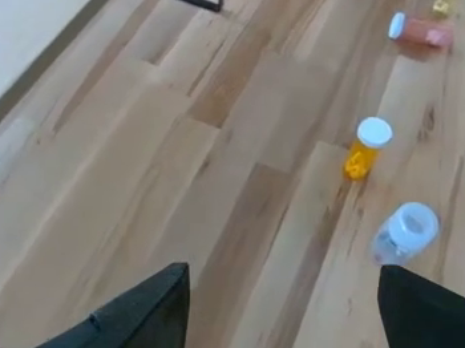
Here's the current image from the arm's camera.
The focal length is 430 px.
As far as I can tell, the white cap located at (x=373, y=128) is 345mm from the camera.
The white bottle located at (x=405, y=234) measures 33mm across.
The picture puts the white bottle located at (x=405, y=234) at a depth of 310mm.
